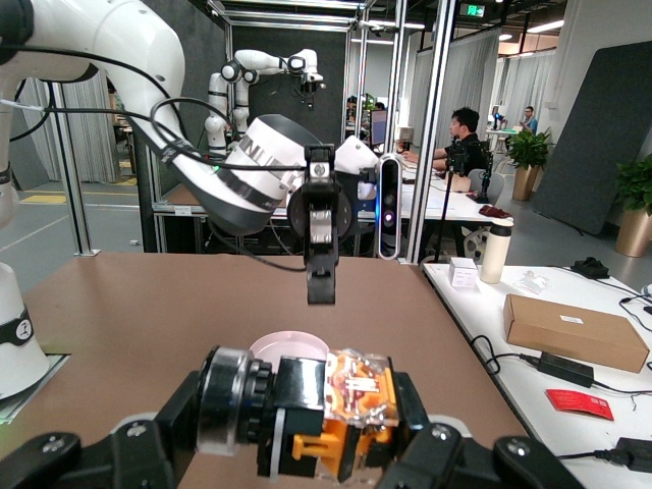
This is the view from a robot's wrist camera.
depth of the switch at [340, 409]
In this image, the depth of the switch at [340, 409] is roughly 12.1cm.
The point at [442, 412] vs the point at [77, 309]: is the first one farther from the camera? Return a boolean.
false
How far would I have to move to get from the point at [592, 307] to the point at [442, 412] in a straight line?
The Euclidean distance from the point at [592, 307] to the point at [442, 412] measures 75.0cm.
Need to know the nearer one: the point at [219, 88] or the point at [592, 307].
Of the point at [219, 88] and the point at [592, 307], the one in front from the camera's view is the point at [592, 307].
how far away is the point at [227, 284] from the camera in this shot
The camera depth at the point at [227, 284] is 119.6cm.
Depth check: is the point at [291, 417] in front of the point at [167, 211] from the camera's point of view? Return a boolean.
true
